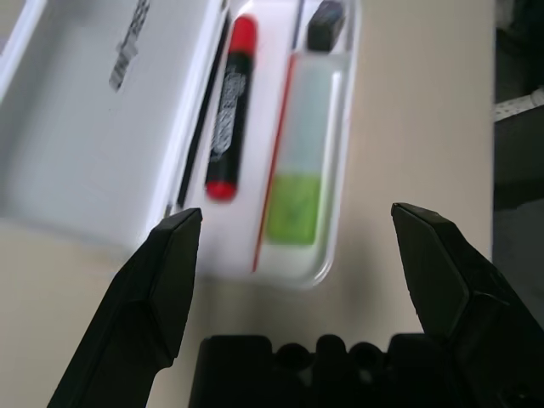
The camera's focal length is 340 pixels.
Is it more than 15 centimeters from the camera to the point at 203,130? Yes
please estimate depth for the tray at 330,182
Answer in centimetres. Roughly 18.1 centimeters
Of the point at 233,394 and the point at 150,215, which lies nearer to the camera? The point at 233,394
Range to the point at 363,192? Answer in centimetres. Roughly 18.0 centimeters
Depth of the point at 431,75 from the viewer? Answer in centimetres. Roughly 19.9 centimeters
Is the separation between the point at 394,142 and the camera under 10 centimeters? No
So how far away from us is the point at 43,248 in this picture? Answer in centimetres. Roughly 18.5 centimeters
